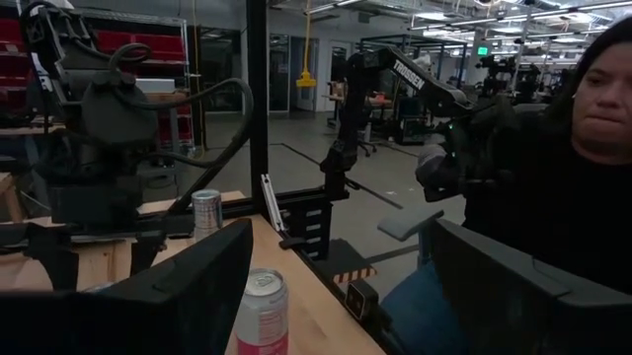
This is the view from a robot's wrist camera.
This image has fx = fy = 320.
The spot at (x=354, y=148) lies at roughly 0.890m from the camera.
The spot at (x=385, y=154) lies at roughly 5.076m from the camera.
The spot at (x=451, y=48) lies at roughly 5.107m from the camera.
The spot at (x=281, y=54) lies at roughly 5.470m from the camera.
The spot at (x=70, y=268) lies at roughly 0.343m from the camera.
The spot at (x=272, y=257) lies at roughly 0.651m from the camera.
